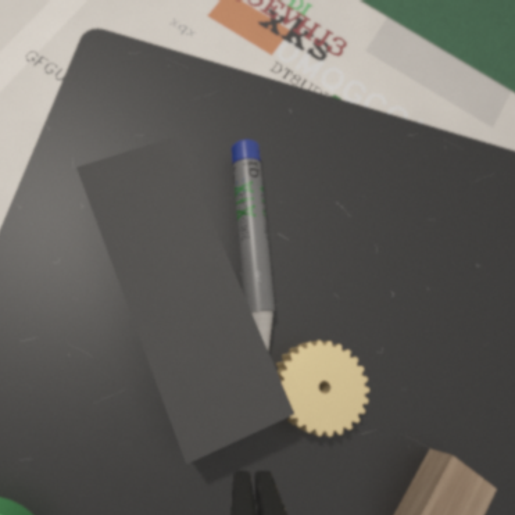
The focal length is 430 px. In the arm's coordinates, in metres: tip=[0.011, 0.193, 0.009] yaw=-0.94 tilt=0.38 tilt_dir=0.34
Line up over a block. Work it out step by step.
Block: at (443, 499)
Spot straight below the gripper: (220, 446)
Error right in the image: about 0.108 m
Error up in the image: about -0.030 m
Image right, in the arm's axes = (cos(yaw), sin(yaw)) = (cos(-0.94), sin(-0.94)) = (0.590, -0.808)
Image up, in the arm's axes = (-sin(yaw), cos(yaw)) = (0.808, 0.590)
Move = error right * image right + error up * image up = 0.108 * (0.590, -0.808) + (-0.030) * (0.808, 0.590) = (0.039, -0.105) m
New position = tip + move = (0.011, 0.193) + (0.039, -0.105) = (0.050, 0.088) m
Length of the move = sqrt(0.039^2 + (-0.105)^2) = 0.112 m
Lined up already (within 0.02 m)? 0.112 >= 0.02, so no
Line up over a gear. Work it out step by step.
Gear: at (335, 387)
Spot straight below the gripper: (220, 446)
Error right in the image: about 0.061 m
Error up in the image: about 0.022 m
Image right, in the arm's axes = (cos(yaw), sin(yaw)) = (cos(-0.94), sin(-0.94)) = (0.590, -0.808)
Image up, in the arm's axes = (-sin(yaw), cos(yaw)) = (0.808, 0.590)
Move = error right * image right + error up * image up = 0.061 * (0.590, -0.808) + 0.022 * (0.808, 0.590) = (0.054, -0.036) m
New position = tip + move = (0.011, 0.193) + (0.054, -0.036) = (0.065, 0.157) m
Length of the move = sqrt(0.054^2 + (-0.036)^2) = 0.065 m
Lined up already (within 0.02 m)? 0.065 >= 0.02, so no
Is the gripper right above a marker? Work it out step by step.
Marker: at (253, 235)
Spot straight below the gripper: (220, 446)
Error right in the image: about 0.023 m
Error up in the image: about 0.102 m
Image right, in the arm's axes = (cos(yaw), sin(yaw)) = (cos(-0.94), sin(-0.94)) = (0.590, -0.808)
Image up, in the arm's axes = (-sin(yaw), cos(yaw)) = (0.808, 0.590)
Move = error right * image right + error up * image up = 0.023 * (0.590, -0.808) + 0.102 * (0.808, 0.590) = (0.096, 0.042) m
New position = tip + move = (0.011, 0.193) + (0.096, 0.042) = (0.107, 0.235) m
Length of the move = sqrt(0.096^2 + 0.042^2) = 0.105 m
Lined up (within 0.02 m)? 0.105 >= 0.02, so no
